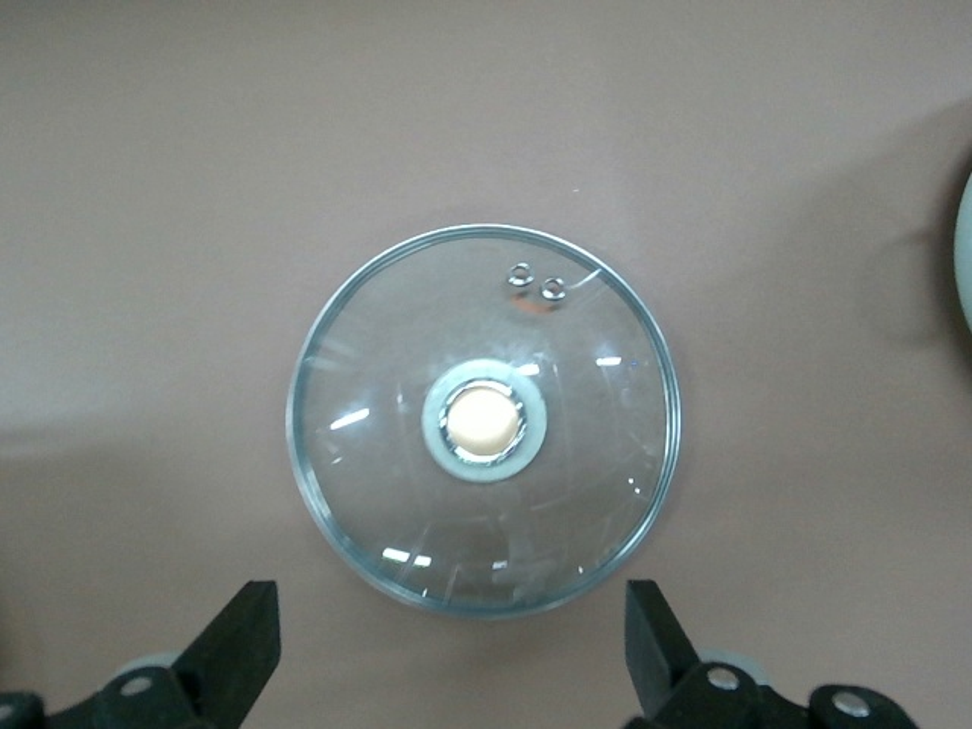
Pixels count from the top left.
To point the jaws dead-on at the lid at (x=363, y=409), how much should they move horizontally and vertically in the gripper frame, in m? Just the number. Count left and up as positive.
0.069, 0.021
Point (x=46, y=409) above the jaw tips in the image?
yes
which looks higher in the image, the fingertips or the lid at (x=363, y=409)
the lid at (x=363, y=409)
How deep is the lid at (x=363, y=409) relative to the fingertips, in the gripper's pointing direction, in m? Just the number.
0.205
